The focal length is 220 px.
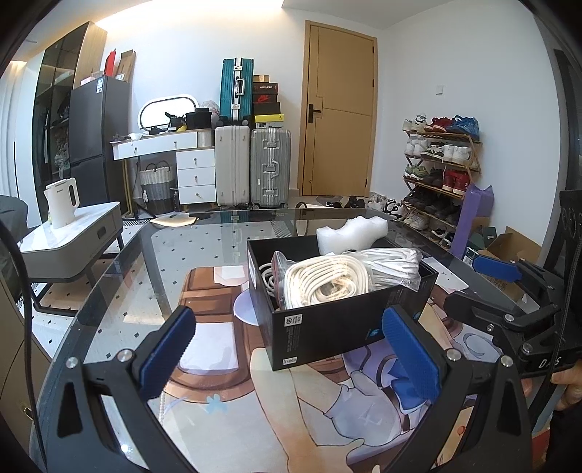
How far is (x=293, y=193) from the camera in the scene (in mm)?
2486

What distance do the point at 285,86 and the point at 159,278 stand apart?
2355 millimetres

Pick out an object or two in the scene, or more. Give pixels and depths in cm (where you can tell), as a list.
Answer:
- black cardboard box (327,328): 16.8 cm
- glass table (153,254)

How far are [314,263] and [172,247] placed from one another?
12.13 inches

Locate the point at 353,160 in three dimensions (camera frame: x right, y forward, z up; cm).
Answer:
(74.6, 247.1, 96.9)

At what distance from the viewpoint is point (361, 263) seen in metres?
0.199

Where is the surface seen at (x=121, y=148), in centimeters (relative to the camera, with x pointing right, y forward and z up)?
(-149.4, 143.2, 82.6)

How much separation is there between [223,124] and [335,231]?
1.821m

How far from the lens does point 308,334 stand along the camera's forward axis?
0.164 meters

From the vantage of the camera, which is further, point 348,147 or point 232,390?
point 348,147

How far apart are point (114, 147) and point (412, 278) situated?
2.266m

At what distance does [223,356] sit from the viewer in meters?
0.183

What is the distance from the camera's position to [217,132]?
1.617 metres

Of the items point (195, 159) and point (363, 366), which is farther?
point (195, 159)

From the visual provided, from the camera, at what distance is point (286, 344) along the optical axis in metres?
0.161

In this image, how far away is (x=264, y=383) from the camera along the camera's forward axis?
0.529 feet

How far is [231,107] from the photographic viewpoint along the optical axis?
1.580 m

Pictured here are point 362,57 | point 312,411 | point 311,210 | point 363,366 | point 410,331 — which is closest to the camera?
point 410,331
